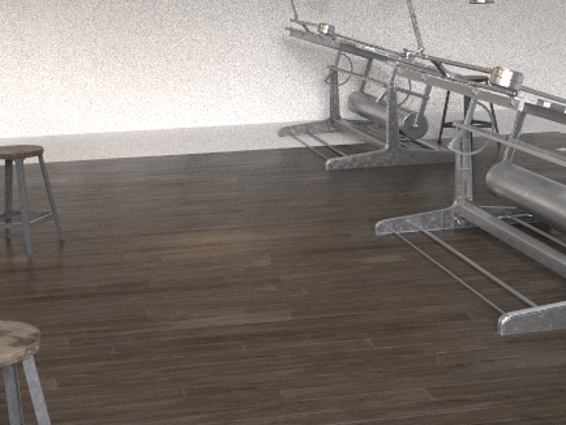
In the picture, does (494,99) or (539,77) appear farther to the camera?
(539,77)

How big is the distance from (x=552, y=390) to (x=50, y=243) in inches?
124

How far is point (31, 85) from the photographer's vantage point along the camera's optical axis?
1014 centimetres

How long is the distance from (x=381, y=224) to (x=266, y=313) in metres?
1.48

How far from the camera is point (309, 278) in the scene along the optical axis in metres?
5.35

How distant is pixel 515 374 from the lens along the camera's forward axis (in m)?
4.06

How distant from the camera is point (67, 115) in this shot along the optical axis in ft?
33.6

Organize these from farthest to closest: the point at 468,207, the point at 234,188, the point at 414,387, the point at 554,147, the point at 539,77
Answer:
the point at 539,77, the point at 554,147, the point at 234,188, the point at 468,207, the point at 414,387

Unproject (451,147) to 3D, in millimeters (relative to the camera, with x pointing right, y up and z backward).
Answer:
(884, 339, -6051)

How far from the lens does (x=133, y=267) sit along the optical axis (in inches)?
221

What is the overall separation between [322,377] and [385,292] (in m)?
1.07

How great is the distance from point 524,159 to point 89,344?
4.58 meters

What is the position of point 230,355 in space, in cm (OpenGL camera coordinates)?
(-20, -53, -434)

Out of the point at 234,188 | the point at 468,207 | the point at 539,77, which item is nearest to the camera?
the point at 468,207

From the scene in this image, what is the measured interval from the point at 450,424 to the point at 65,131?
7.20 metres

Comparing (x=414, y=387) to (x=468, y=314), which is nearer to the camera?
(x=414, y=387)

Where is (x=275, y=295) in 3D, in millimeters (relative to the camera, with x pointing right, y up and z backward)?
(-32, -359, -5096)

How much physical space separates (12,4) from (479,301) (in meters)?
6.37

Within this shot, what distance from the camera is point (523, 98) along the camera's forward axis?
4350 mm

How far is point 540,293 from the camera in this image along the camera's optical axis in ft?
16.4

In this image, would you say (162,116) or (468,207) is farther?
(162,116)

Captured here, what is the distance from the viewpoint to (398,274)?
536 cm

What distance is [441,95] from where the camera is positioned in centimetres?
1091
